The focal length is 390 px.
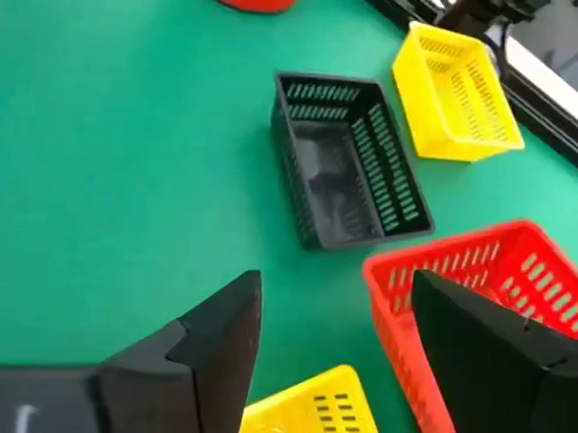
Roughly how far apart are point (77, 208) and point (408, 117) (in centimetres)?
33.4

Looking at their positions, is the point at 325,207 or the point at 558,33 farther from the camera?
the point at 558,33

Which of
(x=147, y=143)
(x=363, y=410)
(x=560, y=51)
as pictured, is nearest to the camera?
(x=363, y=410)

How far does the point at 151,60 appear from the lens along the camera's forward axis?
0.338 meters

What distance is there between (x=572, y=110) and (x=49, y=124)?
67.6cm

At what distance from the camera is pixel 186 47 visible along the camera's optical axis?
0.358m

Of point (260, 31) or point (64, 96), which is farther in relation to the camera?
point (260, 31)

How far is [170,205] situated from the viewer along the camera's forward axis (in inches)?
11.65

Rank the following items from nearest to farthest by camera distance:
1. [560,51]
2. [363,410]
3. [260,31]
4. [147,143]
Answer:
[363,410] → [147,143] → [260,31] → [560,51]

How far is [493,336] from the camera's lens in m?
0.067

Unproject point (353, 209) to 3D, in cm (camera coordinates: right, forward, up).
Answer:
(6.0, 35.8, 0.6)

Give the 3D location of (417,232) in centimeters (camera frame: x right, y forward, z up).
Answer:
(10.2, 30.7, -1.3)

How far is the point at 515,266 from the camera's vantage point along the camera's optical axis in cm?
23.4

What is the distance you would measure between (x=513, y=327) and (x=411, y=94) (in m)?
0.394

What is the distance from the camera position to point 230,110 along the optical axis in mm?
350

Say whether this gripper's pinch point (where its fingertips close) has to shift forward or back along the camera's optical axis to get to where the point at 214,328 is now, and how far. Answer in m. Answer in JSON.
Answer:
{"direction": "back", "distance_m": 0.039}

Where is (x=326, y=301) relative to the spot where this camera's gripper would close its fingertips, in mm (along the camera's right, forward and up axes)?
(17, 206, -49)

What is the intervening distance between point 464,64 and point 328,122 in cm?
21.8

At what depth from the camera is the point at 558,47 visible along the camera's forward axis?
2.683 m

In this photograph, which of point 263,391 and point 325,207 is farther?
point 325,207

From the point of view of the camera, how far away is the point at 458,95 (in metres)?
0.473

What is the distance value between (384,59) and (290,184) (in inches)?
9.61

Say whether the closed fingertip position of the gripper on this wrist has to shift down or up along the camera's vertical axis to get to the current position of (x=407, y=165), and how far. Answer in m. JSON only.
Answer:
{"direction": "up", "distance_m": 0.063}

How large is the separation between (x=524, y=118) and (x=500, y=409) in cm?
56.6

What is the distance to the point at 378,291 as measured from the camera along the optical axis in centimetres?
20.5

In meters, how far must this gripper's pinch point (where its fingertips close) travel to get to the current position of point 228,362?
0.045

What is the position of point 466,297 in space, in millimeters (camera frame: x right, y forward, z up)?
(39, 84, -18)
